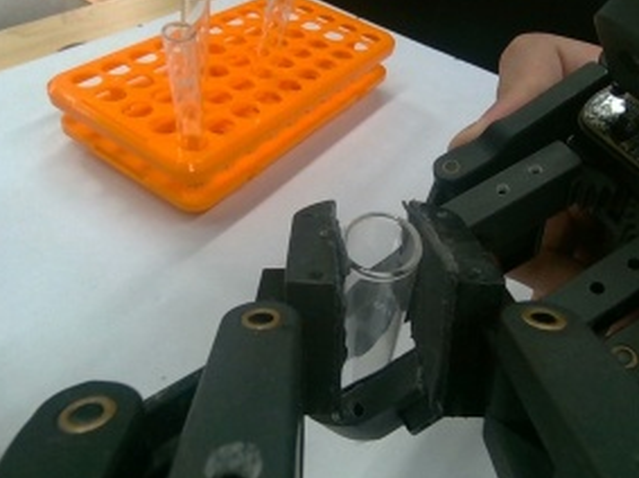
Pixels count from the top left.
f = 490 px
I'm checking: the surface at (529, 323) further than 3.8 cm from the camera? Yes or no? Yes.
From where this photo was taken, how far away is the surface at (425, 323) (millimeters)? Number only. 91
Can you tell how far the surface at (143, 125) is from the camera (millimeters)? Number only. 278
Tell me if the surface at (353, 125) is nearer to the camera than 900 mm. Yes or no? Yes.
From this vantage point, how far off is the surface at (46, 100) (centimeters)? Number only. 36.1
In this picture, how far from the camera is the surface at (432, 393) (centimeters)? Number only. 8.7
